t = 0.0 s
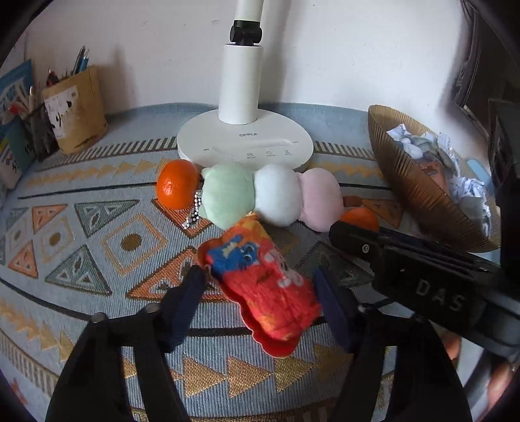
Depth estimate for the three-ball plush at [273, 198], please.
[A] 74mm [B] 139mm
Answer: [B]
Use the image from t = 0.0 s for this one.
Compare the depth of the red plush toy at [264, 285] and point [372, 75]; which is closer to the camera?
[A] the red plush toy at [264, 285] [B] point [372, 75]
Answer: [A]
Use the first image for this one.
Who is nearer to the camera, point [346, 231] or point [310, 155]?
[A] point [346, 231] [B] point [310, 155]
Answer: [A]
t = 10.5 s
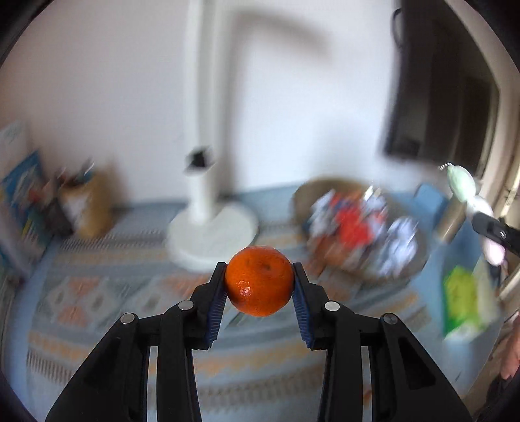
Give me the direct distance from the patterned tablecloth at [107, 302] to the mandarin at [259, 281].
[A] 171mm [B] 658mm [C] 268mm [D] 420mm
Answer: [C]
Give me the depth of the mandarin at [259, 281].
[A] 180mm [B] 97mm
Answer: [B]
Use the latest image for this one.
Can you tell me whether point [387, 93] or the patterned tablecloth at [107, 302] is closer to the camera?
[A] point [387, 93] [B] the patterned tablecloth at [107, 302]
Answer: [B]
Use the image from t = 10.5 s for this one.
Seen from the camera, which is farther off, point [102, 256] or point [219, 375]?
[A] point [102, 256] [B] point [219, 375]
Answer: [A]
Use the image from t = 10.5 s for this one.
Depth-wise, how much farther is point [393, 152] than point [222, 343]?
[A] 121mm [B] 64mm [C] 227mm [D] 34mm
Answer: [A]
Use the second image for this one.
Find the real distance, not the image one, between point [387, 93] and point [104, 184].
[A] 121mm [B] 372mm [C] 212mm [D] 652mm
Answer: [D]
